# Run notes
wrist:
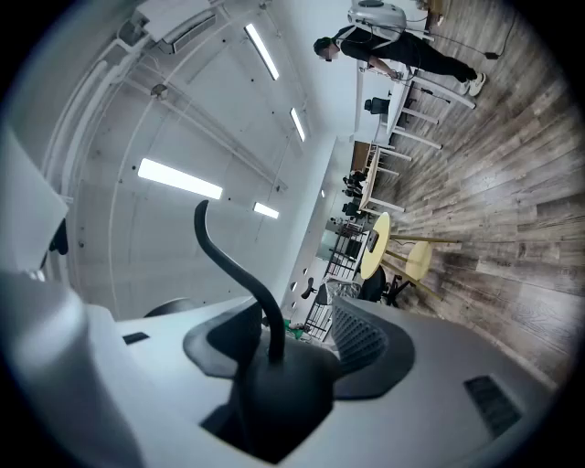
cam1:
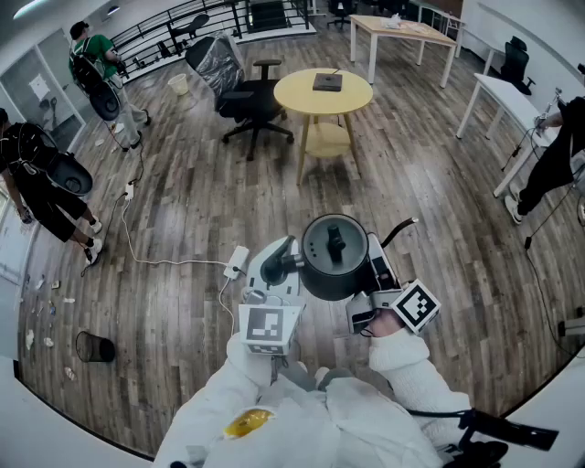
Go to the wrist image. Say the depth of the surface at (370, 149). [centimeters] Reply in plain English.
Estimated at 473 cm.
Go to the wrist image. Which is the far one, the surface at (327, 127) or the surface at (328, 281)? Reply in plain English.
That's the surface at (327, 127).
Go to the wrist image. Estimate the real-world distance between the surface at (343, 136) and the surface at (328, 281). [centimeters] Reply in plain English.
Roughly 577 cm in a straight line.
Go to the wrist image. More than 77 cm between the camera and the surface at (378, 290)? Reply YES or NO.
YES
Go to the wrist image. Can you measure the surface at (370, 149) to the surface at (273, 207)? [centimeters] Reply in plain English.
Looks like 464 cm.
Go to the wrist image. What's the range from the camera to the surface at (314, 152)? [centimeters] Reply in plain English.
I'd estimate 516 cm.
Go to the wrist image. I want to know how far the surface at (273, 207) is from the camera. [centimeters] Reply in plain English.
Depth: 522 cm.
